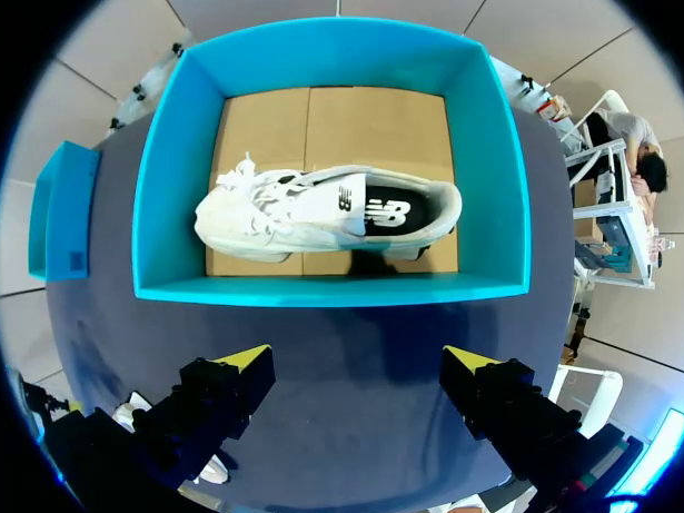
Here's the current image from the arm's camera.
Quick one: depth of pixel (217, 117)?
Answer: 28.1 cm
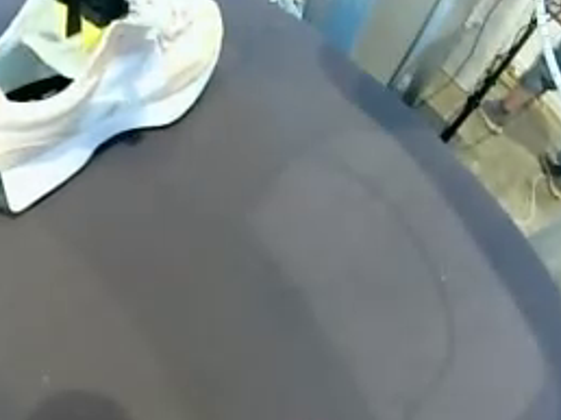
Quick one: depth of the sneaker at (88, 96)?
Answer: 28.6 cm
